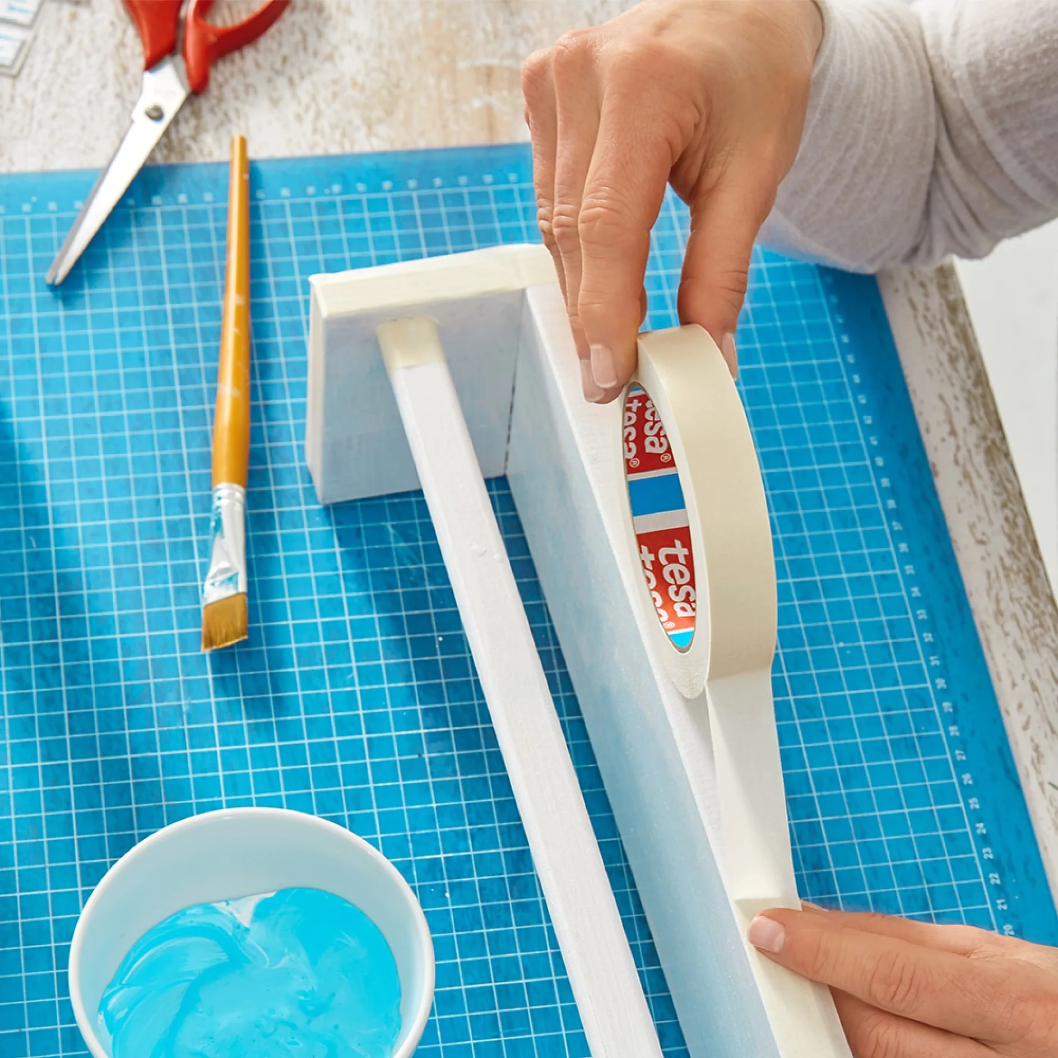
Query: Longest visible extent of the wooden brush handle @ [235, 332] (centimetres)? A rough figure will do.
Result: The longest measurement of the wooden brush handle @ [235, 332] is around 13 cm.
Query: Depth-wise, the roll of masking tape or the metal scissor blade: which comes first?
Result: Between the roll of masking tape and the metal scissor blade, the one more in the foreground is the roll of masking tape.
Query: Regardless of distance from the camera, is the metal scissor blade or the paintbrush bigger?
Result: Judging true size, the larger of the metal scissor blade and the paintbrush is the paintbrush.
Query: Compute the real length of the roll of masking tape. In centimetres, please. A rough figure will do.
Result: Tip to tip, the roll of masking tape measures about 10 cm.
